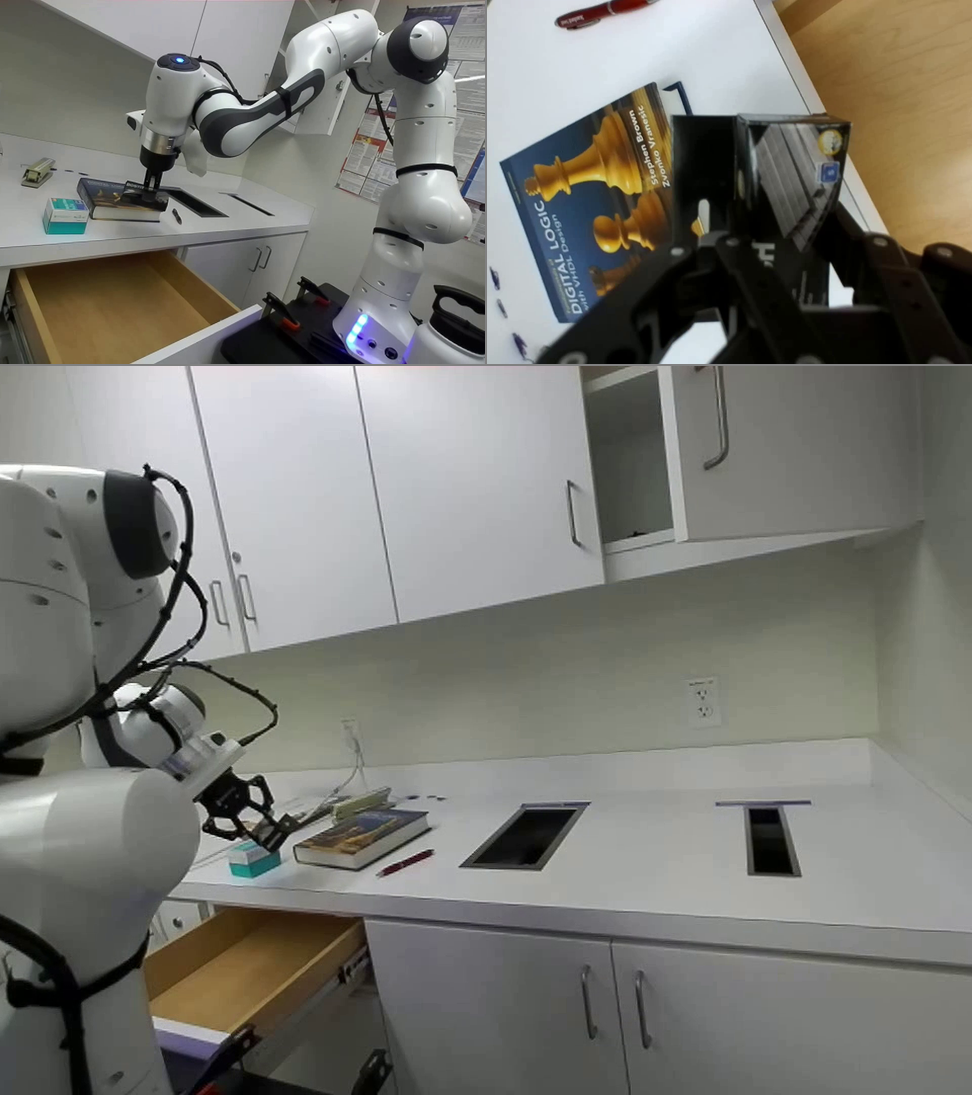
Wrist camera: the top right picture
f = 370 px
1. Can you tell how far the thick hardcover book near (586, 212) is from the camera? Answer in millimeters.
368 mm
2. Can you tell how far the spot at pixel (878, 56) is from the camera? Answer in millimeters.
372 mm
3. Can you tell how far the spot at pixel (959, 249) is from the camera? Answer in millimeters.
123 mm
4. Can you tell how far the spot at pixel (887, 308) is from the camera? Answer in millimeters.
91 mm
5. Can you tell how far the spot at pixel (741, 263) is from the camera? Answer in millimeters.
109 mm
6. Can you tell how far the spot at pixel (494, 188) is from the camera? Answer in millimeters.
523 mm
